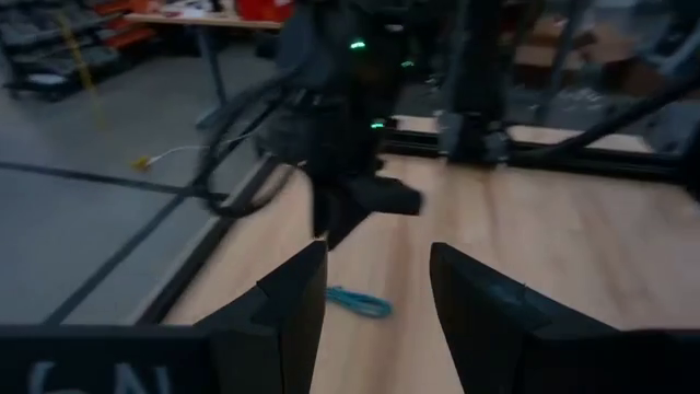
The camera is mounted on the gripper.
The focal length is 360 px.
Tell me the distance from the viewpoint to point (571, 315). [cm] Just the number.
6.4
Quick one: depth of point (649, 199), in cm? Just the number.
59.9
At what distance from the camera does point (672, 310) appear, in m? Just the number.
0.425
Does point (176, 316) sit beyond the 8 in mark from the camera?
yes
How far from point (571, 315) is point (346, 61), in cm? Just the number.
21.5
